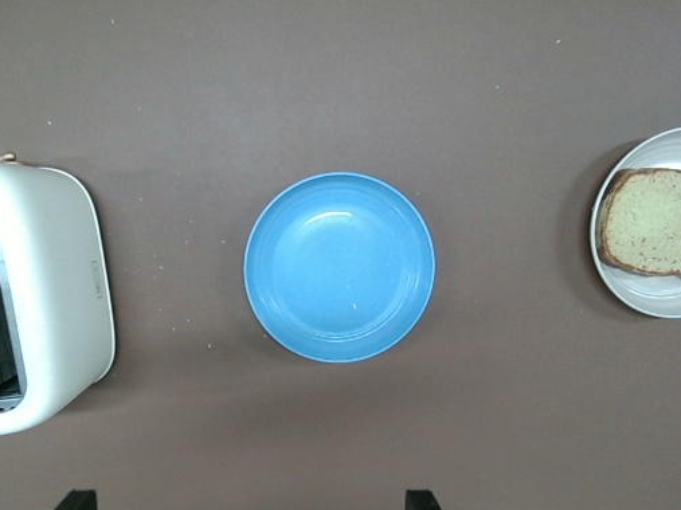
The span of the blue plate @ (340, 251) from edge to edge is 198 mm.
